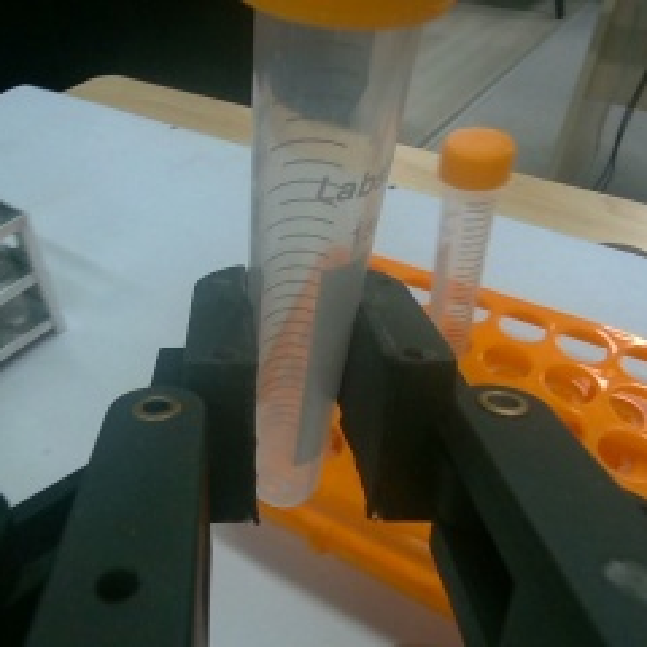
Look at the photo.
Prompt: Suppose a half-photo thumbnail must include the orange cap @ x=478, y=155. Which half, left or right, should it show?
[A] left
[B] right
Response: B

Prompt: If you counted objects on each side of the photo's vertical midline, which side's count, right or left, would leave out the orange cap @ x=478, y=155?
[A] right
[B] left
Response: B

